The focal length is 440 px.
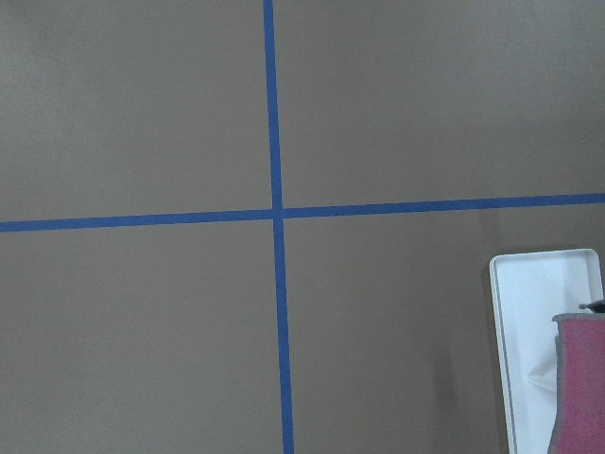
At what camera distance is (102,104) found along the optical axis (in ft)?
1.464

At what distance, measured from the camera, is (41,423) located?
1.354 ft

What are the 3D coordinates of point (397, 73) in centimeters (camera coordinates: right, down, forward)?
(9.8, -16.1, 45.4)

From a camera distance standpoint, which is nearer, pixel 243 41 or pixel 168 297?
pixel 168 297

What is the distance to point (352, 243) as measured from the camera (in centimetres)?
43.5

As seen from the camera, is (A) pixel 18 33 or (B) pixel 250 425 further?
(A) pixel 18 33

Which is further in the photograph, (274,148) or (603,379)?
(274,148)

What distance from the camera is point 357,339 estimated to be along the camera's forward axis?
42.5 cm

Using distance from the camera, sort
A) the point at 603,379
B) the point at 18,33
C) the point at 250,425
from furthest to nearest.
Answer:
the point at 18,33 > the point at 250,425 > the point at 603,379

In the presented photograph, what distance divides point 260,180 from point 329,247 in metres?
0.096

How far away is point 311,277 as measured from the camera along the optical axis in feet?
1.413

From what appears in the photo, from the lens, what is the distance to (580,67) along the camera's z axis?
0.457 meters

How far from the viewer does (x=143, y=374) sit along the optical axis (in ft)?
1.374

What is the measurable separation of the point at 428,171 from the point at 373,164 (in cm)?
5.6

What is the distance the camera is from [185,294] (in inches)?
16.83

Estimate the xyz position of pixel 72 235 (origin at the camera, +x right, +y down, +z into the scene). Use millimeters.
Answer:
(-227, 6, 432)

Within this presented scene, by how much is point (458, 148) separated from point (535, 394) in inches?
9.87

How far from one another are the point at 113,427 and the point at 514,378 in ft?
1.261

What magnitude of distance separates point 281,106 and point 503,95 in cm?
22.9

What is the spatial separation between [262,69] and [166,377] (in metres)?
0.320

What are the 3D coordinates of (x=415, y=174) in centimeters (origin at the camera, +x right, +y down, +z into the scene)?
(11.3, -5.5, 44.3)

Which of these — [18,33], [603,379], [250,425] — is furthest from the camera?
[18,33]

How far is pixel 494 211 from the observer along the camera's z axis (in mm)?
440
